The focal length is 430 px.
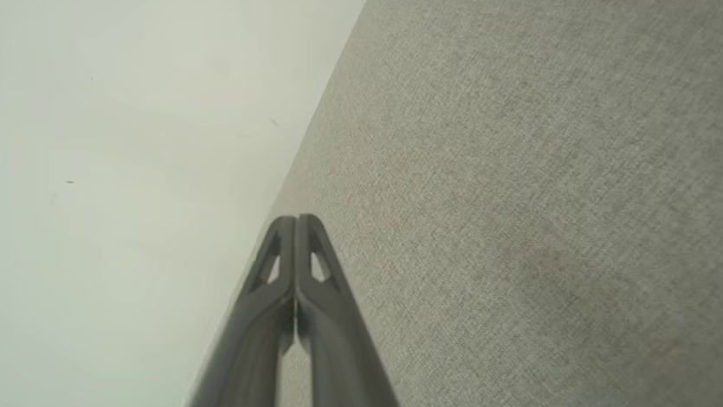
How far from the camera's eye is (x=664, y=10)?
15.8cm

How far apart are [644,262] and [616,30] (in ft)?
0.293

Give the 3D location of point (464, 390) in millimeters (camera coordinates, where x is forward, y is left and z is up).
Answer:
(177, -42, -77)

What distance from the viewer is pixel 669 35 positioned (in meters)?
0.154

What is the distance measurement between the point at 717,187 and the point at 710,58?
4.2 centimetres

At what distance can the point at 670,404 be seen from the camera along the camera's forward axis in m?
0.122

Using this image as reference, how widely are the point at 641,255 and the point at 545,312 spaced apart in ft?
0.121

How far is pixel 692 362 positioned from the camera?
0.121 meters

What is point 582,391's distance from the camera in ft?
0.466

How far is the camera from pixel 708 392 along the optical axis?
116 mm

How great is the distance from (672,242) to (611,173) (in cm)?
3.2

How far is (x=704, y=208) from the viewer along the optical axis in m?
0.130

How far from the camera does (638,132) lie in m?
0.153

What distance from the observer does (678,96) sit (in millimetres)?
146

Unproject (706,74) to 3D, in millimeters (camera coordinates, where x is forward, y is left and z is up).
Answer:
(141, -106, 40)

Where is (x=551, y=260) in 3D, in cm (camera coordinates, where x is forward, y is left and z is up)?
(16.4, -7.0, -2.1)

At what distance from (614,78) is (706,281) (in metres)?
0.080
